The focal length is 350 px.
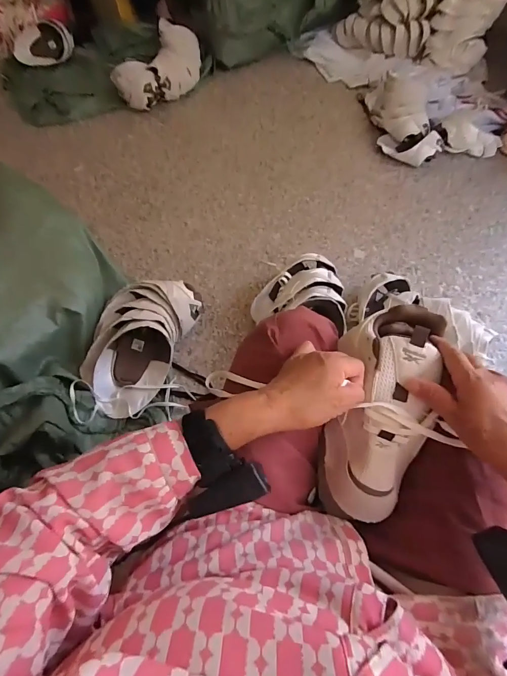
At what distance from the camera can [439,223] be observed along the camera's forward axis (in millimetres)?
1073

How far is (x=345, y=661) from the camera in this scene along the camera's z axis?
7.99 inches

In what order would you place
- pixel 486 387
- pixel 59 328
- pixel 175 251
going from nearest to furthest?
pixel 486 387 → pixel 59 328 → pixel 175 251

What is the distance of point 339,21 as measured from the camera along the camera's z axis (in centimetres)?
144.2

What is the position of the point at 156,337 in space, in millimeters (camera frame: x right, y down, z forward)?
(-239, -1, 852)

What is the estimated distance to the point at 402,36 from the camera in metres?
1.359

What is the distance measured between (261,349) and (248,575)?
22.6 cm

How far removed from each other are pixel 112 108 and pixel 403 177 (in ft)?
3.602

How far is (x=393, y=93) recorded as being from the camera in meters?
1.226

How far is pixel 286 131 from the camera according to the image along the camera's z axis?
125.7cm

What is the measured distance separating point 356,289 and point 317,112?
2.613 feet

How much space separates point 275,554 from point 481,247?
3.573ft

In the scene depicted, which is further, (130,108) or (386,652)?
(130,108)

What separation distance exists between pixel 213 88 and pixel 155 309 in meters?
1.101

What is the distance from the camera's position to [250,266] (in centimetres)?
100.9

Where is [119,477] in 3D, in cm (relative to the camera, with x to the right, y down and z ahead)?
(-10.4, 10.9, 27.0)

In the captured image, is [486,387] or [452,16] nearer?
[486,387]

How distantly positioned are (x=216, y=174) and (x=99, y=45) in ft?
2.890

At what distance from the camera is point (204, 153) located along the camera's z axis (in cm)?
121.1

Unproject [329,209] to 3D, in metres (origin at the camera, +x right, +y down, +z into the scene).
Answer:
(0.244, -0.413, 1.119)

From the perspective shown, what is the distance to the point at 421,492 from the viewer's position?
0.377 meters

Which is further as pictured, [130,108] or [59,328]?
[130,108]

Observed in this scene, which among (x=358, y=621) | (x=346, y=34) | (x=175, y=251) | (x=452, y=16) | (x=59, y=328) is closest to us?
(x=358, y=621)
